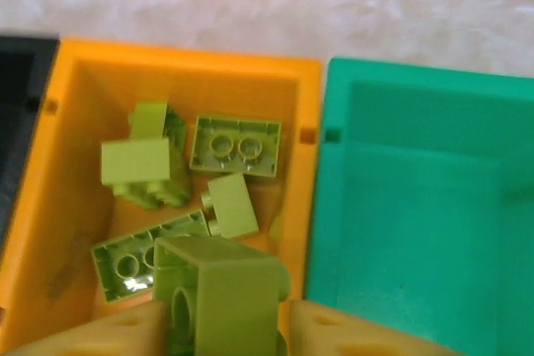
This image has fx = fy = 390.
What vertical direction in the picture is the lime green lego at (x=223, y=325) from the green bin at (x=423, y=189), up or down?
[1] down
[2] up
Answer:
1
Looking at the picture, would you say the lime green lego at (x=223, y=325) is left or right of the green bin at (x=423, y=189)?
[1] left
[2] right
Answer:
1
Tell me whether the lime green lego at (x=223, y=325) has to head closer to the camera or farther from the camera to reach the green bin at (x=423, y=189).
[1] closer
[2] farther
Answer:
2
